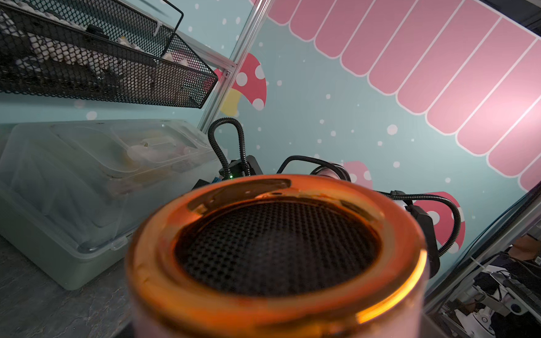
Q1. closer one? point [43, 180] / point [297, 93]
Tell me briefly.
A1. Point [43, 180], I think.

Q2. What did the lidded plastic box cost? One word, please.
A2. Unknown

Q3. How much distance separates the camera from point [399, 14]? Roughly is fine. Tell me briefly.
A3. Somewhere near 59 cm.

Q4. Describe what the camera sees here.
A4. A shiny copper-orange ring around a dark mesh grille fills the foreground, with a lidded plastic box, a black mesh basket and black cables near a pastel wall with a pink scalloped pattern and red mushroom designs.

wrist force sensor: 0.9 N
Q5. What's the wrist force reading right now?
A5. The wrist force sensor reads 0.9 N.

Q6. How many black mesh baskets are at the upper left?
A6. There is one black mesh basket.

Q7. How far from the camera would you say the lidded plastic box at [76, 180] is? Roughly is fine. Answer in a sentence.
A7. Its depth is about 32 cm.

Q8. Point [458, 200] closer than point [68, 145]?
A8. nope

